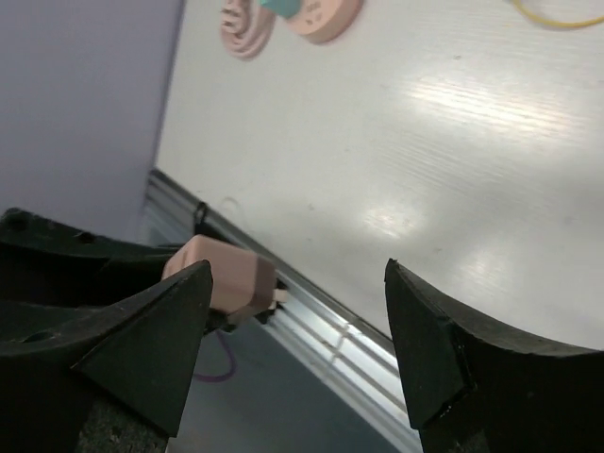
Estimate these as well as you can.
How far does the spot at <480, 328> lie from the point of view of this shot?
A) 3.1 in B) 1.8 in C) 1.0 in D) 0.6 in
A)

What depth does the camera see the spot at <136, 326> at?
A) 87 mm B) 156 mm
A)

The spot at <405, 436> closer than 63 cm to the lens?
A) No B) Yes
B)

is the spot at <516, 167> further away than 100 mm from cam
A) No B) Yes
B)

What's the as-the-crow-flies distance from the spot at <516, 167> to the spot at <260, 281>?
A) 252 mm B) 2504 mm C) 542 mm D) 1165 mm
A)

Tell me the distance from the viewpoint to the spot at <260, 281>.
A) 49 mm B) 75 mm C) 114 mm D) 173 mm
D)

